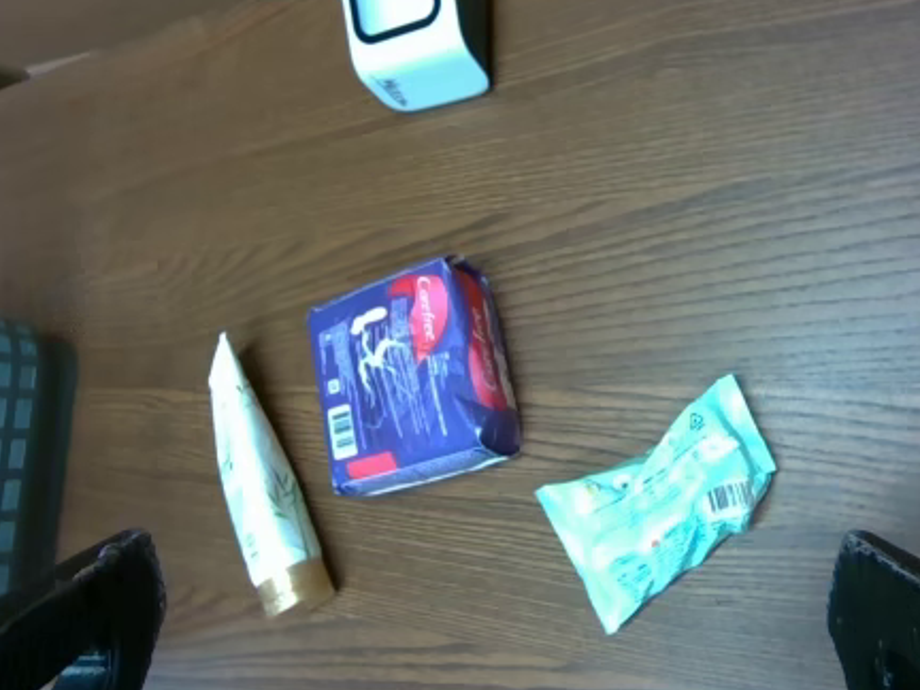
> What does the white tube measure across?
About 4.8 cm
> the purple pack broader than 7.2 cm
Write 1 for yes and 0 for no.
1
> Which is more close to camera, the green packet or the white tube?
The green packet
